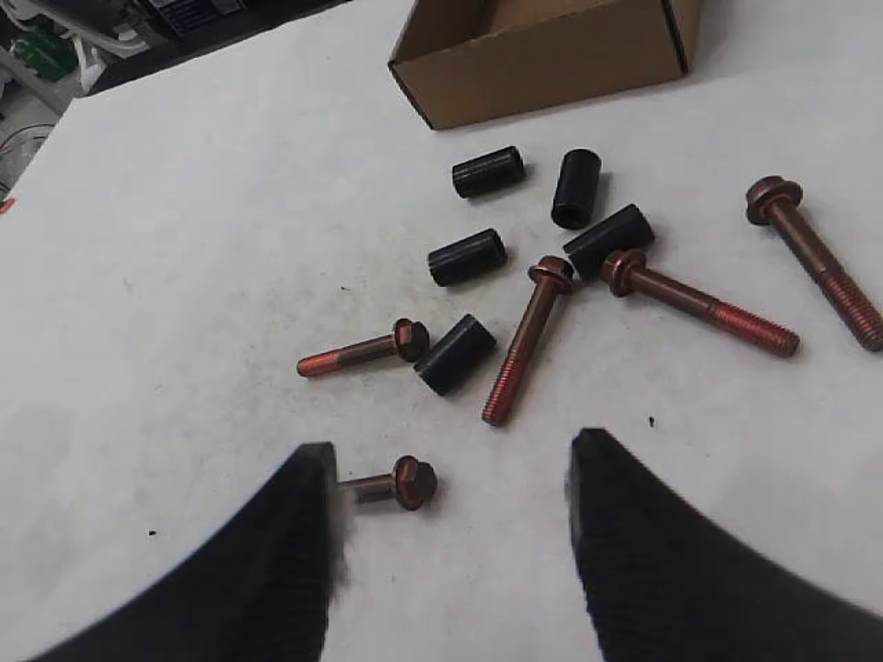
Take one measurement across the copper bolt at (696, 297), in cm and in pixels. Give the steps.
True size ≈ 7.0 cm
Endpoints: (605, 264), (796, 335)
Size in the image = √((796 − 605)² + (335 − 264)²) = 204 px
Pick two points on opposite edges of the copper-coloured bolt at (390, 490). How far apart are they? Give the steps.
True size ≈ 3.1 cm
Endpoints: (363, 502), (433, 472)
Size in the image = √((433 − 363)² + (502 − 472)²) = 76 px
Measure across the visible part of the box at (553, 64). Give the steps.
True size ≈ 15.1 cm
Endpoints: (389, 64), (690, 64)
Size in the image = 690 − 389 = 301 px
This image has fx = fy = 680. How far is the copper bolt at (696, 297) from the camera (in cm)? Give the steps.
Distance = focal length × true size ÷ size in the image = 680 × 7.0 ÷ 204 = 23.3 cm
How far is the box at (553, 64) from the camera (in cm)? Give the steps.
Distance = focal length × true size ÷ size in the image = 680 × 15.1 ÷ 301 = 34.1 cm
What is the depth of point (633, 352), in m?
0.25
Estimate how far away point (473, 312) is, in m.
0.30
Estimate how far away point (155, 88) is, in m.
0.67
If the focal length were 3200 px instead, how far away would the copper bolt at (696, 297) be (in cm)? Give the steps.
Distance = focal length × true size ÷ size in the image = 3200 × 7.0 ÷ 204 = 109.8 cm
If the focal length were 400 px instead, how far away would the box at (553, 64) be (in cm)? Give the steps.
Distance = focal length × true size ÷ size in the image = 400 × 15.1 ÷ 301 = 20.1 cm
